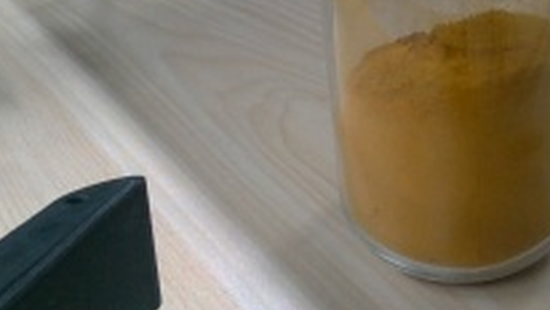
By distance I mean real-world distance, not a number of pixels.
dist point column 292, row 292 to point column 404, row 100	61 millimetres
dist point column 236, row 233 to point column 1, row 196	91 millimetres
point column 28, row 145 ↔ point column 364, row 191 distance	147 millimetres
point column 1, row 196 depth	214 millimetres
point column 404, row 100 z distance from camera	118 millimetres
